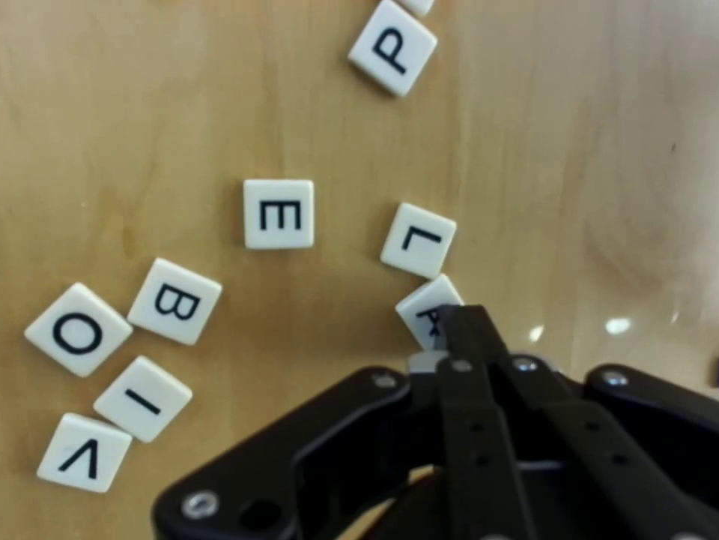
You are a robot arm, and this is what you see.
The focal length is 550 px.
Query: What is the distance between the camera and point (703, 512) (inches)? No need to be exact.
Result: 3
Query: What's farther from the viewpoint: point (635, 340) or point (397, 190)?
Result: point (635, 340)
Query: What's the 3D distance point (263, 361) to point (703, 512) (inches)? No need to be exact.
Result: 5
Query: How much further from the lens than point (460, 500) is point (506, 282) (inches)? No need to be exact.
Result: 4
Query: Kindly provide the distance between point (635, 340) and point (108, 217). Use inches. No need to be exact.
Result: 7
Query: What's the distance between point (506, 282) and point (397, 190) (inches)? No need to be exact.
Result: 2
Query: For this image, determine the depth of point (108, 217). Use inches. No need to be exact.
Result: 6
